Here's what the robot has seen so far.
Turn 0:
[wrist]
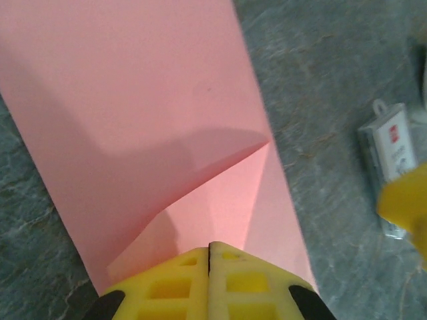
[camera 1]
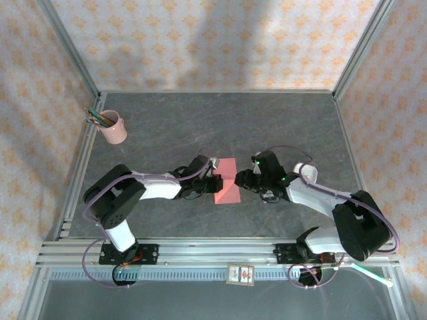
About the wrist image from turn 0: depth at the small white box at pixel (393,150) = 19 centimetres
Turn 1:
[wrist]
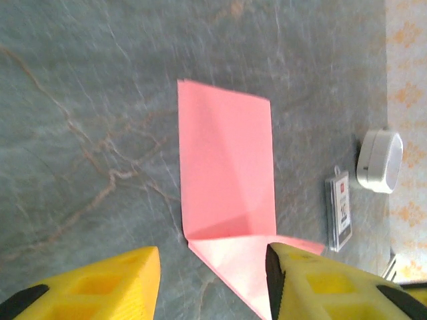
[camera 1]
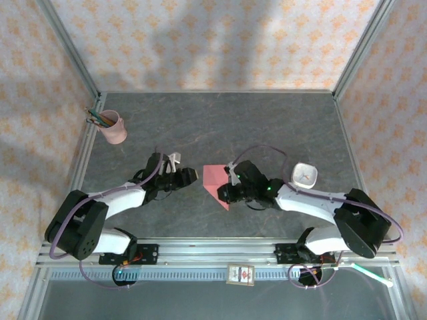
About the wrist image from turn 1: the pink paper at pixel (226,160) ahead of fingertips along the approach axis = 10 centimetres
